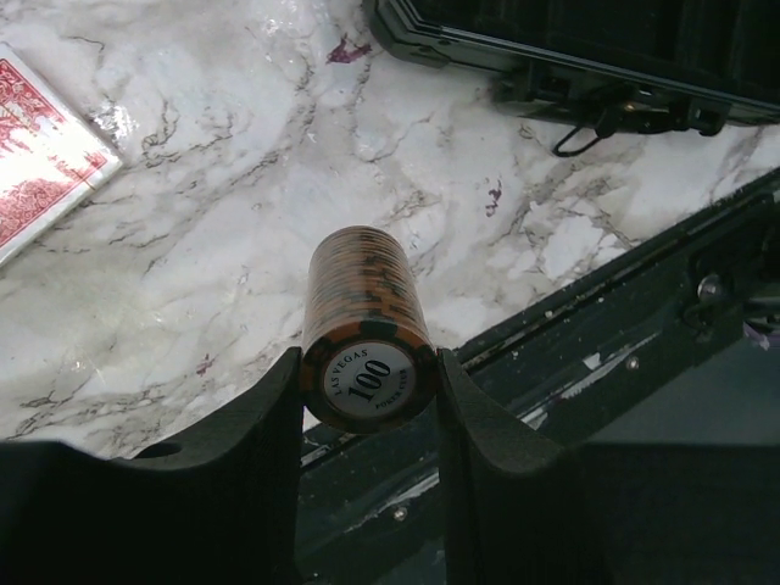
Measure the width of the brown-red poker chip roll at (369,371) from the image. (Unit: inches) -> 1.4 inches
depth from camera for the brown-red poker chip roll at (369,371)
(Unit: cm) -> 13.4 centimeters
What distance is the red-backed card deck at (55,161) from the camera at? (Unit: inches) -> 8.7 inches
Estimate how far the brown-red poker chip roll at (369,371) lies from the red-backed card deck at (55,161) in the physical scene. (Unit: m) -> 0.195 meters
